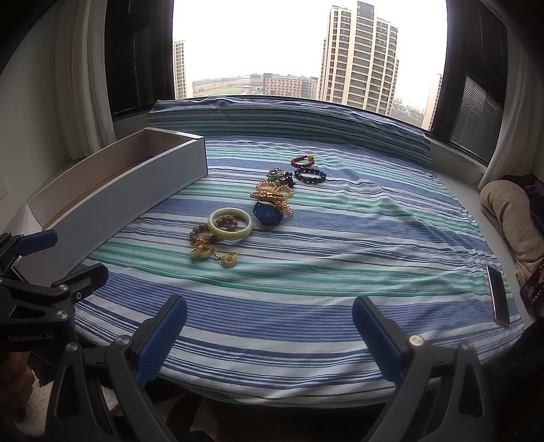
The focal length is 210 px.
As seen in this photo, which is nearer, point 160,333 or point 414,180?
point 160,333

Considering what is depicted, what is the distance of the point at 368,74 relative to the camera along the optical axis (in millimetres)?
625

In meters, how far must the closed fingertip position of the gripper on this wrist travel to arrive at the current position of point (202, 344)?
0.149

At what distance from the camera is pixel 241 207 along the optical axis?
1.309 feet

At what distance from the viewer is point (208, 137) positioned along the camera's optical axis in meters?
0.688

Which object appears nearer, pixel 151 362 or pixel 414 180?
pixel 151 362

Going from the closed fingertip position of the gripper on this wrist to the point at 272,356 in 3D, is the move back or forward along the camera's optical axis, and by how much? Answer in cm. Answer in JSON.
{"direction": "forward", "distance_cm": 8.1}

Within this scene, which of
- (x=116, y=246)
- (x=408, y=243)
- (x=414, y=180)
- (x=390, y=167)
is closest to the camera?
(x=116, y=246)

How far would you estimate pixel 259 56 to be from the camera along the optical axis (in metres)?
0.642

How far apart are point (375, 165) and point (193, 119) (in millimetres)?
677

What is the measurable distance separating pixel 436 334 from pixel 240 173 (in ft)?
1.706

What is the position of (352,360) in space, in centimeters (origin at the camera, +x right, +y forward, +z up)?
(9.7, 19.9, -14.8)

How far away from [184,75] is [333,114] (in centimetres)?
68.8

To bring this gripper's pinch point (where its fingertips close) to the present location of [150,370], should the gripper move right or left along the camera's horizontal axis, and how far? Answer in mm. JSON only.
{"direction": "left", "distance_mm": 51}

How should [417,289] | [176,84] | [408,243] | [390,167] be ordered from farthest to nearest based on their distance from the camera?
[176,84], [390,167], [408,243], [417,289]

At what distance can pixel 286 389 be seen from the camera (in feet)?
0.596

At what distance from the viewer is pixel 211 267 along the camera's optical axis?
29.6 cm

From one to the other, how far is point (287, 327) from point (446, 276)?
318mm

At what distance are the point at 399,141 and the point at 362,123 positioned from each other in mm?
170

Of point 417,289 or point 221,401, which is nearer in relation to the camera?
point 221,401

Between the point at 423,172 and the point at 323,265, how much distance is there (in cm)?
66.3

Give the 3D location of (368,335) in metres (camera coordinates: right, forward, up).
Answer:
(0.050, 0.089, -0.051)

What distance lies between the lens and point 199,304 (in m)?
0.253

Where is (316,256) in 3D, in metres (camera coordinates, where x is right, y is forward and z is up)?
(0.074, 0.319, -0.034)

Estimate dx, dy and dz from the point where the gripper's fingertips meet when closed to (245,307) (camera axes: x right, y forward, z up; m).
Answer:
(-0.032, 0.125, -0.056)

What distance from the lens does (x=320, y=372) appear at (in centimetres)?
19.3

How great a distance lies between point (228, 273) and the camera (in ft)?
0.947
